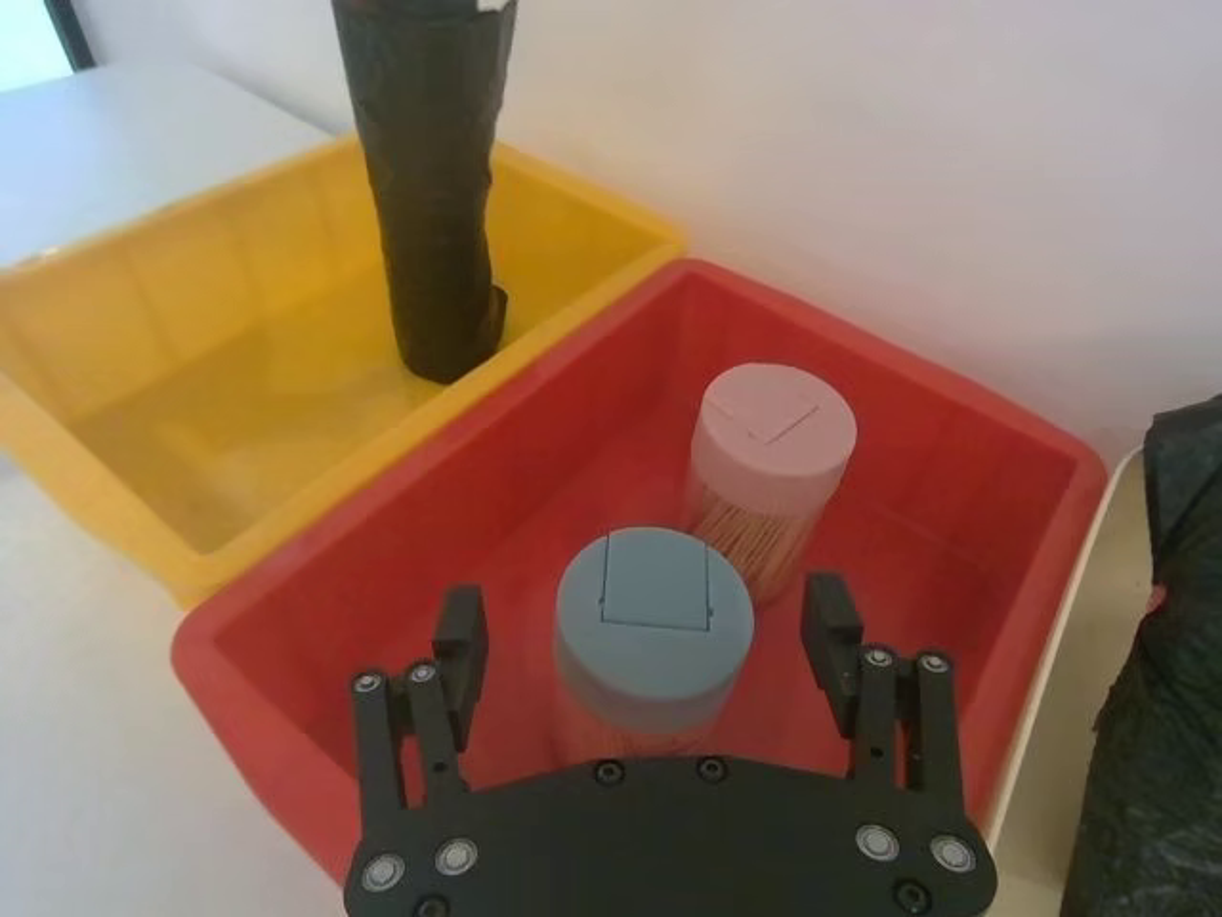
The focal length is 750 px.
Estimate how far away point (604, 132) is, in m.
0.371
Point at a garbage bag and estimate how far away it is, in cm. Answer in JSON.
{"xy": [426, 62], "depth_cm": 23.1}
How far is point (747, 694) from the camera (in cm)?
25.6
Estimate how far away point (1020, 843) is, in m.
0.220
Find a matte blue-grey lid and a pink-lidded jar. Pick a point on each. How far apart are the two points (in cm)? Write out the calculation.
Matte blue-grey lid: at (655, 621), depth ≈ 17.7 cm
Pink-lidded jar: at (774, 440), depth ≈ 22.4 cm
Difference in the image plane ≈ 5.8 cm
Depth difference = 22.4 − 17.7 = 4.7 cm
Total distance = √(difference in the image plane² + depth difference²) = √(5.8² + 4.7²) = 7.5 cm
